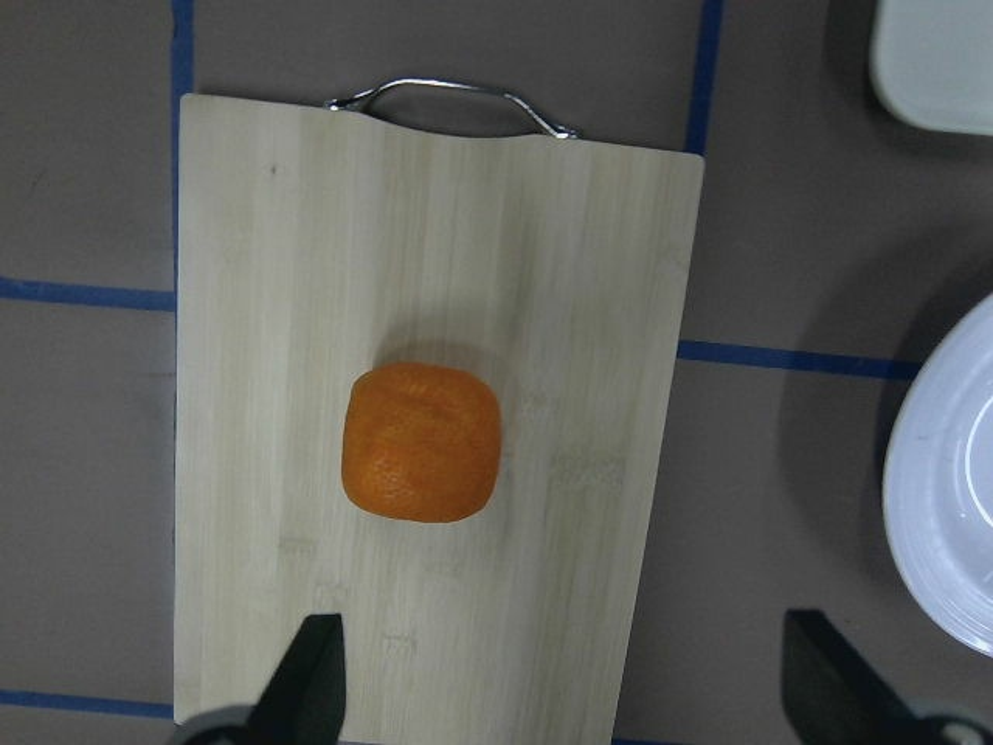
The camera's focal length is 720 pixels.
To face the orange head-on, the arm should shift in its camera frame up.
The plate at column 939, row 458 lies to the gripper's right.
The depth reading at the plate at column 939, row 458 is thirty-six centimetres.
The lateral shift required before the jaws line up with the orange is five centimetres left.
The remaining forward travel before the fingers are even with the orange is fourteen centimetres.
